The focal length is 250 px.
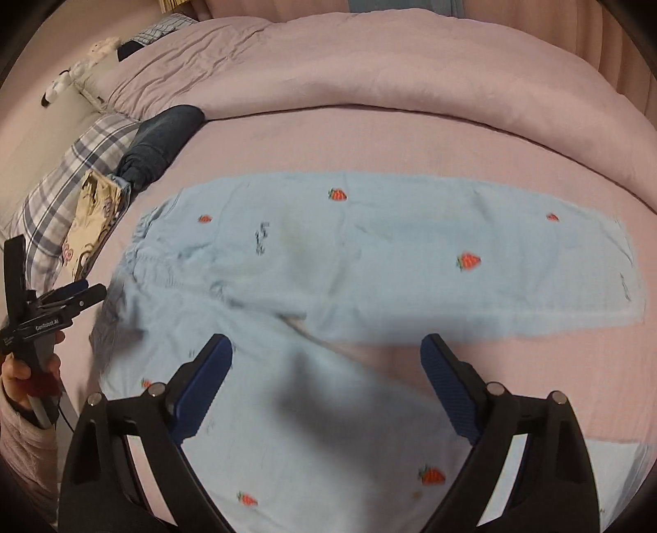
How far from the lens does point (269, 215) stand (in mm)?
259

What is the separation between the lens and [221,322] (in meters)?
0.213

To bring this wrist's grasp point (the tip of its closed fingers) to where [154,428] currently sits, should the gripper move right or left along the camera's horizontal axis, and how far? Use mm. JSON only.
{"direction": "left", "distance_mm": 51}

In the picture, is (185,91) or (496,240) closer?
(496,240)

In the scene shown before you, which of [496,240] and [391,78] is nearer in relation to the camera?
[496,240]

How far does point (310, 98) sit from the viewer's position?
357mm

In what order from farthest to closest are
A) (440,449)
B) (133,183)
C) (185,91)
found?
(185,91) > (133,183) > (440,449)

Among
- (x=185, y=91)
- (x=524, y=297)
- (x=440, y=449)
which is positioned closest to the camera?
(x=440, y=449)

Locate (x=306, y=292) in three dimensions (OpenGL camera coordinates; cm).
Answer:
(-2.0, -2.0, -20.5)

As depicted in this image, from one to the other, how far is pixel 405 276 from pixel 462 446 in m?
0.145

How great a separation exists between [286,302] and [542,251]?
24.3 cm

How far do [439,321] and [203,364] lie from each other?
162 millimetres

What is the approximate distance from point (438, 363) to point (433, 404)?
0.085 metres

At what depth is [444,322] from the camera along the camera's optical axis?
0.174m

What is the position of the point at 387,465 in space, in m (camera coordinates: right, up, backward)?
(0.040, -0.139, -0.132)

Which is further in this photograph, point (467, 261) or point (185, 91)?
point (185, 91)

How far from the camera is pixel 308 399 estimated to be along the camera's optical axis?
0.169 m

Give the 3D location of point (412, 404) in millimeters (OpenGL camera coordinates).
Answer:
(58, -97, -152)

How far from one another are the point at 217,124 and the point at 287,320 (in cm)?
50.2

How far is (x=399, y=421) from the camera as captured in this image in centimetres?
14.8

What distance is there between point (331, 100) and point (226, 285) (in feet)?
1.107

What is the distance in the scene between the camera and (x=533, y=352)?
0.468ft

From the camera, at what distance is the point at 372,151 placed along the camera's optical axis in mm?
289

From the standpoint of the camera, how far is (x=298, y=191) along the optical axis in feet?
0.913

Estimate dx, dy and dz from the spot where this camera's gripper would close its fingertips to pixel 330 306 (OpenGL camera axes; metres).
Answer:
(-0.001, 0.006, -0.069)

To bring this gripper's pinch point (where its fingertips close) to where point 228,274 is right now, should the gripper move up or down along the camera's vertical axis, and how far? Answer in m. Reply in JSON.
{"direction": "up", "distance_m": 0.030}

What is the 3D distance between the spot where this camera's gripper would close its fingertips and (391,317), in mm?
72
